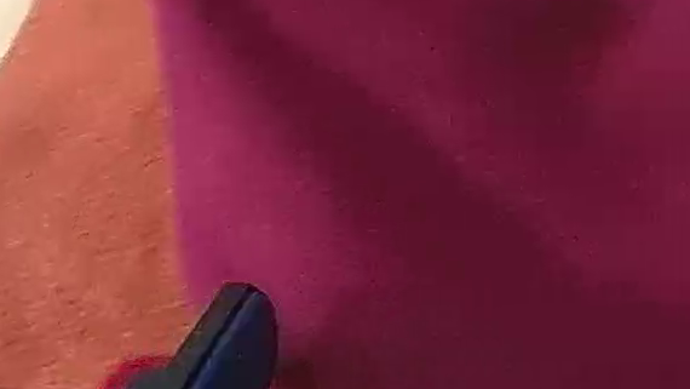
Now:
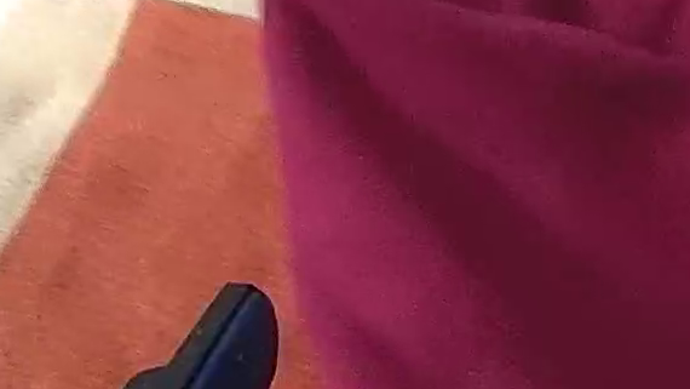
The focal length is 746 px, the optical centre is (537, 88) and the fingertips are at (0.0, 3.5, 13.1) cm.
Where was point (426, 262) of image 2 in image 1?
[326, 208]
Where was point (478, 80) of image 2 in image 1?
[378, 2]
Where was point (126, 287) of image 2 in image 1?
[28, 245]
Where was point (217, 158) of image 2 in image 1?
[122, 106]
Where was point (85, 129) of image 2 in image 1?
out of view
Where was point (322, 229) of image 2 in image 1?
[208, 171]
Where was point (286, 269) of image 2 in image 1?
[172, 217]
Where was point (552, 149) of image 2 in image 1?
[462, 77]
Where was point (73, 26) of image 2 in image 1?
out of view
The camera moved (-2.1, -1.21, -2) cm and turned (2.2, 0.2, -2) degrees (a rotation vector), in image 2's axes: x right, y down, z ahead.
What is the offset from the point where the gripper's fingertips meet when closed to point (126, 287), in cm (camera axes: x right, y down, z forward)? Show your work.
In image 1: (28, 245)
Lens distortion: too large to triangulate
Depth by eye: about 17.1 cm
Right of the camera: about -10.9 cm
Down from the camera: about 5.3 cm
From the fingertips = (right, down, depth) - fingertips = (-10.9, 5.3, 17.1) - (0.0, 3.5, 13.1) = (-10.9, 1.8, 4.0) cm
Between the fingers? no
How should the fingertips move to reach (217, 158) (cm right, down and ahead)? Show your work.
In image 1: (122, 106)
Lens distortion: too large to triangulate
Depth by eye: about 19.5 cm
Right of the camera: about -9.0 cm
Down from the camera: about 2.0 cm
From the fingertips = (right, down, depth) - fingertips = (-9.0, 2.0, 19.5) - (0.0, 3.5, 13.1) = (-9.0, -1.5, 6.4) cm
Between the fingers? no
